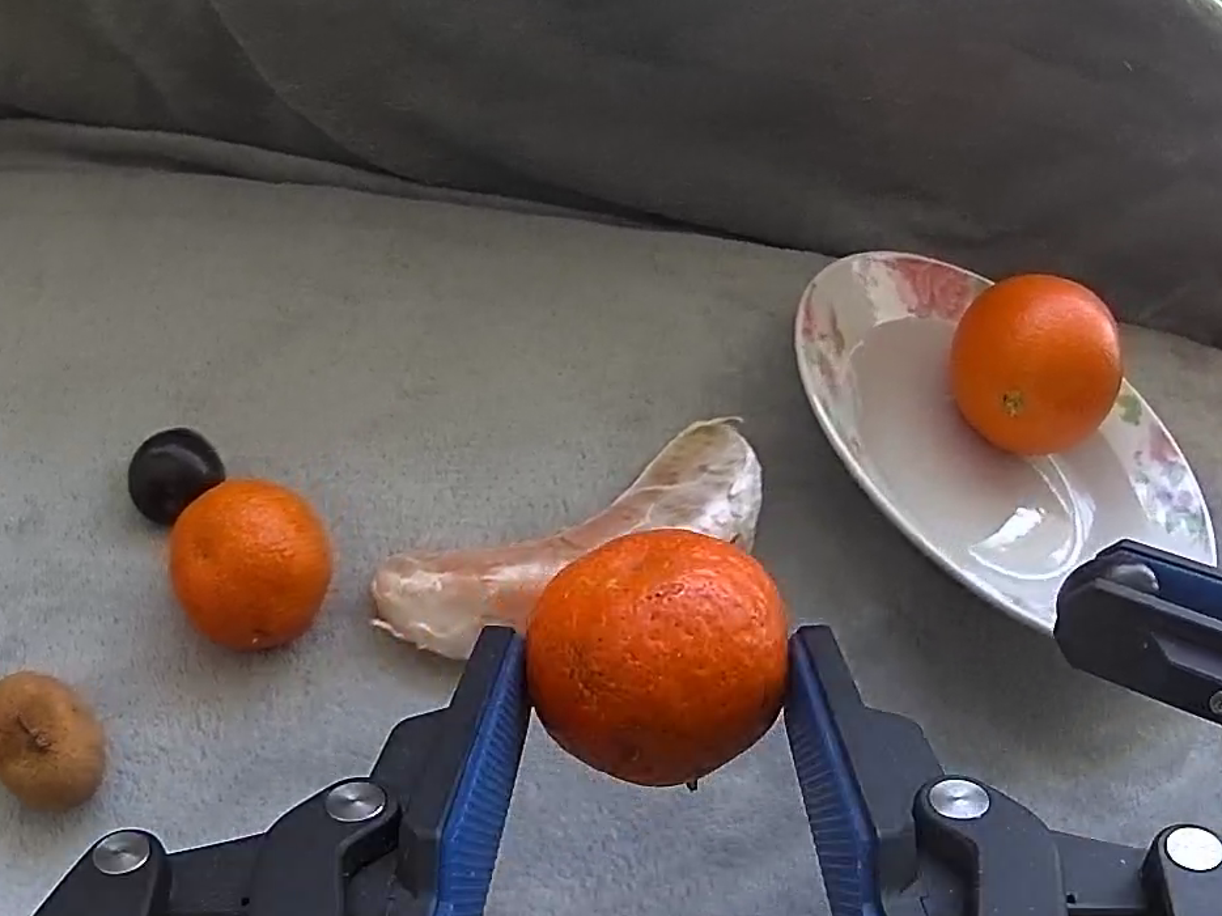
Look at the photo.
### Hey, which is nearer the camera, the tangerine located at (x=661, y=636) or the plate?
tangerine

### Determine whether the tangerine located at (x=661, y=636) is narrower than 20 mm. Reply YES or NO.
NO

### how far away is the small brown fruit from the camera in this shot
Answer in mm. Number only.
109

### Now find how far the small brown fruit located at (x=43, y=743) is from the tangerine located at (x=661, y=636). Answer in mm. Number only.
117

